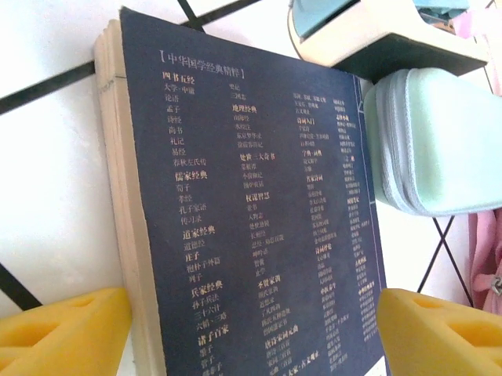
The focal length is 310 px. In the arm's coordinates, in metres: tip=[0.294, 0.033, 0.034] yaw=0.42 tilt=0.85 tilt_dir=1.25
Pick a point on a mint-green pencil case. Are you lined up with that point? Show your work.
Mint-green pencil case: at (440, 141)
Going straight down, the gripper lands at: (239, 298)
Gap right in the image ≈ 0.097 m
Gap up in the image ≈ 0.063 m
Image right, in the arm's axes = (cos(yaw), sin(yaw)) = (cos(0.42), sin(0.42)) = (0.913, 0.408)
Image up, in the arm's axes = (-sin(yaw), cos(yaw)) = (-0.408, 0.913)
Move = gap right × image right + gap up × image up = 0.097 × (0.913, 0.408) + 0.063 × (-0.408, 0.913) = (0.063, 0.097) m
Goal = tip + move = (0.294, 0.033) + (0.063, 0.097) = (0.357, 0.130) m
Distance to move = √(0.063² + 0.097²) = 0.116 m
Lined up (within 0.02 m)? 0.116 ≥ 0.02, so no
